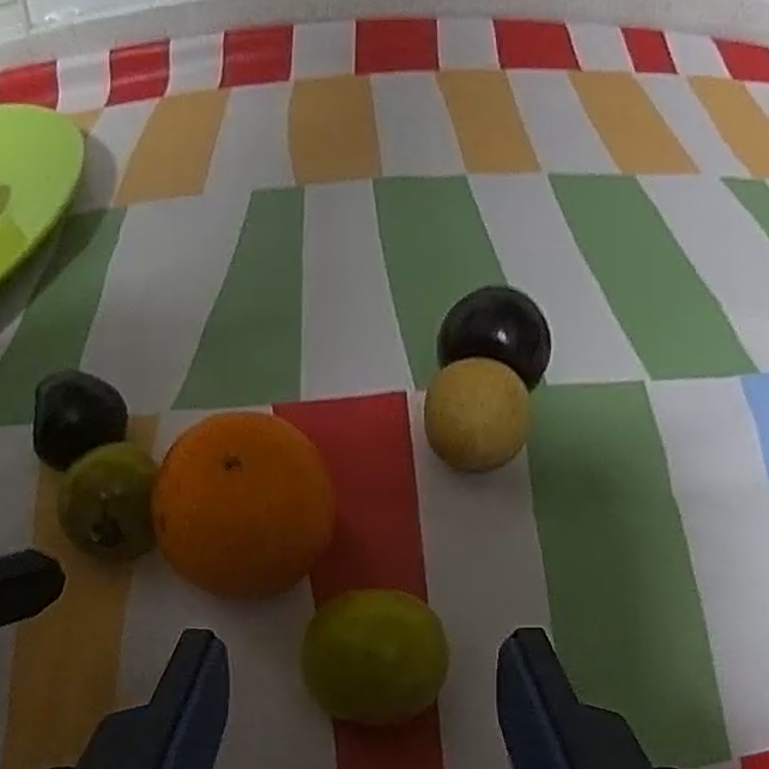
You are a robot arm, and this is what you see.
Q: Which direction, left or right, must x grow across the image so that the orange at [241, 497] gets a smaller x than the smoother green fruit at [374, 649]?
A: Right.
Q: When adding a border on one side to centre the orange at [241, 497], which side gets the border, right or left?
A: Left.
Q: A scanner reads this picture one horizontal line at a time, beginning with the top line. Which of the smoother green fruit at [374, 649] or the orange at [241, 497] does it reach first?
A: The orange.
